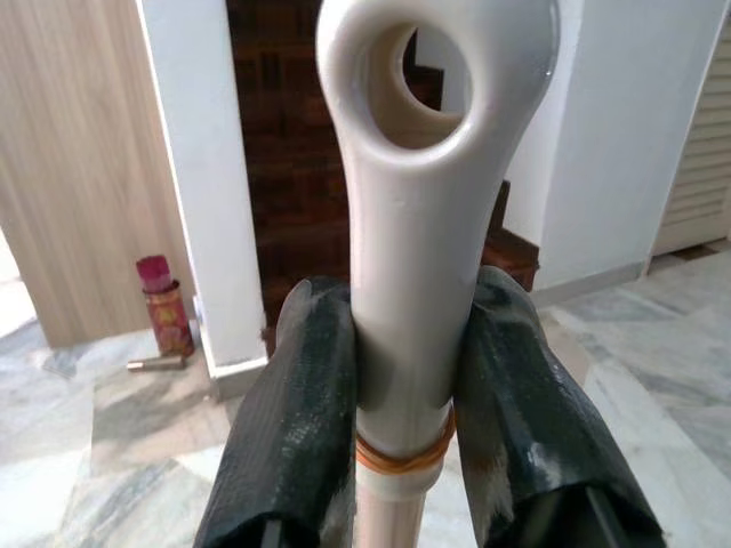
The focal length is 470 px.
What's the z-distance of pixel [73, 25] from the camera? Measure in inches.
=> About 43 in from the camera.
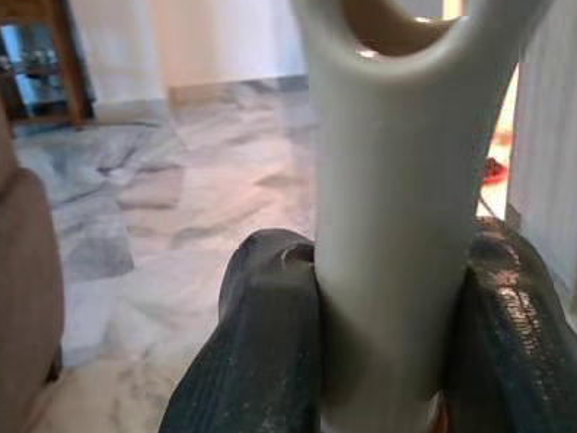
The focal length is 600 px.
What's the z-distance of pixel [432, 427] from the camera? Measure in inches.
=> About 4 in from the camera.
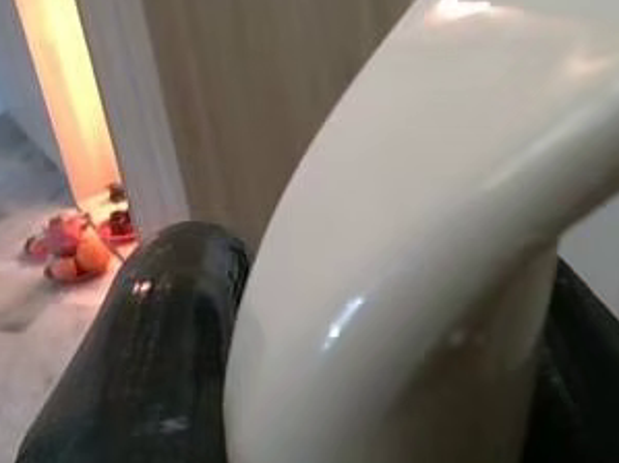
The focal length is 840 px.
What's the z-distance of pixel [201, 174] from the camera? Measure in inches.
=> About 49 in from the camera.
